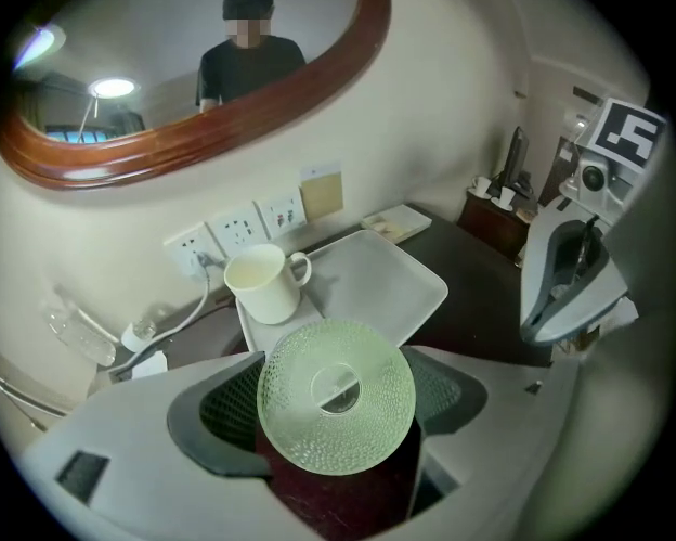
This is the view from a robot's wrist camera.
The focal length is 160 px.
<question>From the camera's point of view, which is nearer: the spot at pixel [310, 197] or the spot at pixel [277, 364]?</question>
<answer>The spot at pixel [277, 364]</answer>
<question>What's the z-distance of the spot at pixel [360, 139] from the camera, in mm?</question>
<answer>About 308 millimetres</answer>
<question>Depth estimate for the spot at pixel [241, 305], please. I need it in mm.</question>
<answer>About 248 millimetres</answer>
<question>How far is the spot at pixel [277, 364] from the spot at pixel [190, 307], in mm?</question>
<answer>About 350 millimetres</answer>
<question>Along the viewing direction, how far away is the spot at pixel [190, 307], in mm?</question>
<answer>About 281 millimetres</answer>
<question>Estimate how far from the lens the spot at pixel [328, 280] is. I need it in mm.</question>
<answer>About 297 millimetres</answer>
